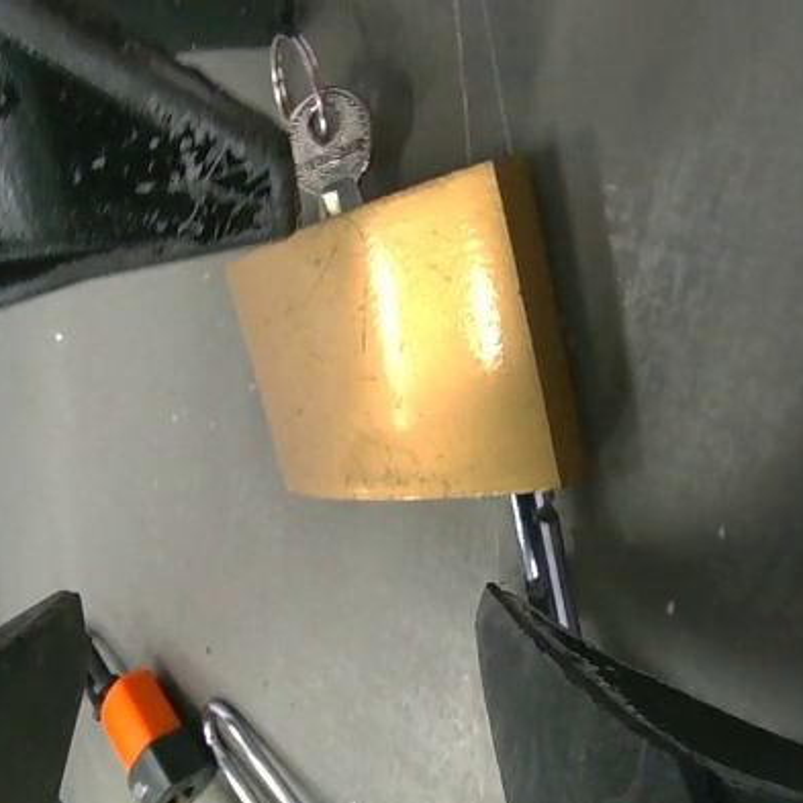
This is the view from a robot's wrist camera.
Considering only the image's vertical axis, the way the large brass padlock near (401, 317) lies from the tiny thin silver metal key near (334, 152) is down.
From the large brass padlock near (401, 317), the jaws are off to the left as seen in the photo.
